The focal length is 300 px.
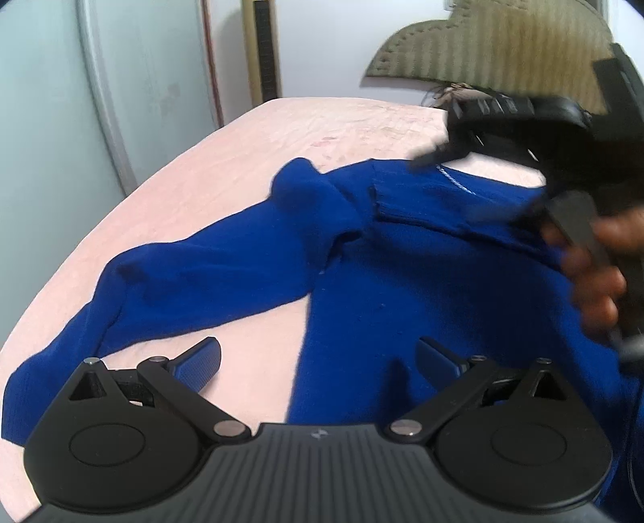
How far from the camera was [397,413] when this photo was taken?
0.485 ft

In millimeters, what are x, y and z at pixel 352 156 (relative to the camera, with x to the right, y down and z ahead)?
(46, -154, 398)

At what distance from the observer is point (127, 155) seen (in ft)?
2.452

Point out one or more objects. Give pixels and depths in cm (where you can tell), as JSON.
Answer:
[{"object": "royal-blue knit sweater", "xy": [423, 265], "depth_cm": 23.2}, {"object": "pale glass wardrobe door", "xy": [60, 141]}, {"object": "olive quilted cloth", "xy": [502, 44], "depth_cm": 94.5}, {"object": "pink bed sheet", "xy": [226, 160], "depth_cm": 40.0}]

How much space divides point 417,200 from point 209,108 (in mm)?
1393

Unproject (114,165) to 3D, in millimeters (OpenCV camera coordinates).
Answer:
(-627, -310, 728)

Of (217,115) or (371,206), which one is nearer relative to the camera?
(371,206)

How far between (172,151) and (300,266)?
1.079 m

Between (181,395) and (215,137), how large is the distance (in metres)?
0.511

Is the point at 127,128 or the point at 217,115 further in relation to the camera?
the point at 217,115

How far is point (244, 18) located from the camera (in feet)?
2.851

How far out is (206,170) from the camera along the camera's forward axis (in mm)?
381

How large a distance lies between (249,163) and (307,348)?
29.4 cm

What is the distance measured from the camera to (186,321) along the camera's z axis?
0.196 meters

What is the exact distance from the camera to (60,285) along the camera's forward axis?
23.2 centimetres

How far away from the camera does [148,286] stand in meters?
0.213

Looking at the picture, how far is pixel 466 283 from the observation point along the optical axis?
0.711 ft

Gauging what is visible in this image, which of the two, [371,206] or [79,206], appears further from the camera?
[79,206]
